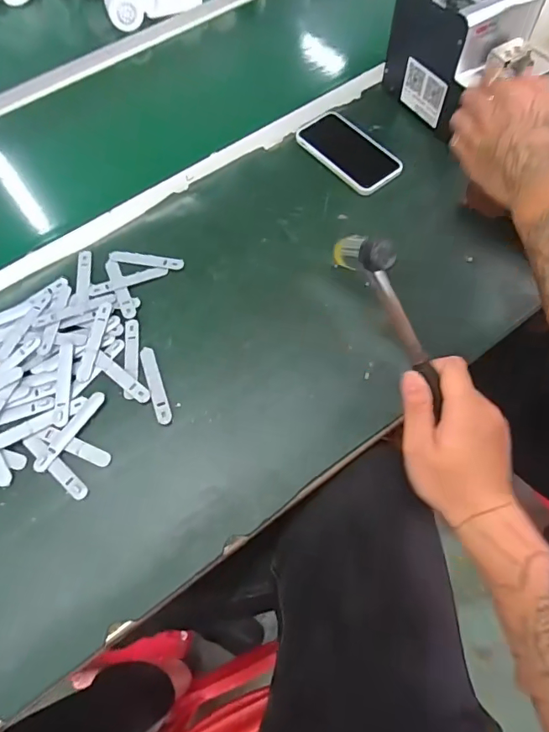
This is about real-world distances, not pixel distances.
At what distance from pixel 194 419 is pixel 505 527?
29.6cm

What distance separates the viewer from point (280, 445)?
0.466 metres

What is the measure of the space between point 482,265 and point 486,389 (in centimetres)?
19.7

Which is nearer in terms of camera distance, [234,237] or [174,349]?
[174,349]

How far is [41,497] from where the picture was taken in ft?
1.485

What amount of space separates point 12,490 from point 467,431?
424mm

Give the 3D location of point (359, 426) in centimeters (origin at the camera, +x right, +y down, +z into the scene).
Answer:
(8.6, 6.0, 47.0)

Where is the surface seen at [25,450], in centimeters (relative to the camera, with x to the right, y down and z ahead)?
(-25.2, 8.5, 47.3)

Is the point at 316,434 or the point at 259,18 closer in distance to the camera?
the point at 316,434

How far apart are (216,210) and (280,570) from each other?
0.433 m

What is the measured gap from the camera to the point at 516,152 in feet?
1.416

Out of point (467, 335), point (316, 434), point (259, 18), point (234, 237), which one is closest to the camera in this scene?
point (316, 434)

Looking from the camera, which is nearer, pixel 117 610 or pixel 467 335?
pixel 117 610

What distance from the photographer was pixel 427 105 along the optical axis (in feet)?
2.079

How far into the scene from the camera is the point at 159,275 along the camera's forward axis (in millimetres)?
567

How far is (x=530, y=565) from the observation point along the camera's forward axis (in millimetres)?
335

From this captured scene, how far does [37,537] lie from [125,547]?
0.086m

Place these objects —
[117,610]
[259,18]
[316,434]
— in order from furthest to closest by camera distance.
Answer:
1. [259,18]
2. [316,434]
3. [117,610]

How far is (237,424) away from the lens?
1.566ft

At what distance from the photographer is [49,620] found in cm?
39.9

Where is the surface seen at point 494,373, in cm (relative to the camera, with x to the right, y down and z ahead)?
(30.3, 1.0, 64.2)

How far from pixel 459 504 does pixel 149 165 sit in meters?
1.045

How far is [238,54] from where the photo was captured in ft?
3.429
